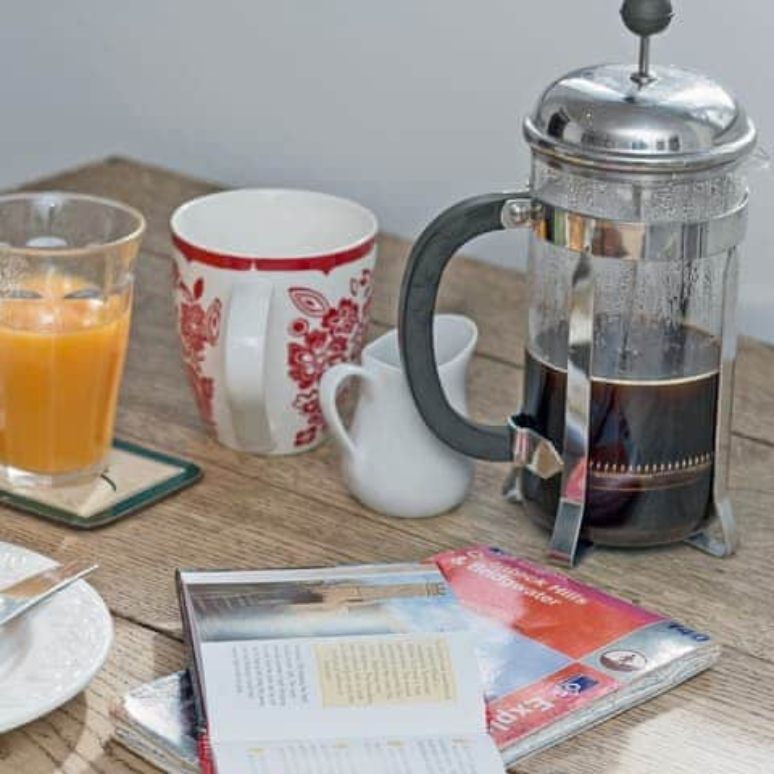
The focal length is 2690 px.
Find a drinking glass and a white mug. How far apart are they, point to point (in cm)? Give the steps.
Drinking glass: pixel (47, 328), depth ≈ 122.4 cm
White mug: pixel (268, 308), depth ≈ 124.6 cm
Difference across the image ≈ 10.1 cm
Depth difference = 124.6 - 122.4 = 2.2 cm
Straight-line distance = √(difference across the image² + depth difference²) = √(10.1² + 2.2²) = 10.3 cm
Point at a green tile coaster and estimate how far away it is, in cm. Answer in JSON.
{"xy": [70, 503], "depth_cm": 122.6}
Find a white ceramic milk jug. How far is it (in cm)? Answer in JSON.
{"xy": [399, 428], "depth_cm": 121.1}
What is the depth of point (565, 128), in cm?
112.9
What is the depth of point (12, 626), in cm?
109.1
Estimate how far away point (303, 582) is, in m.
1.116
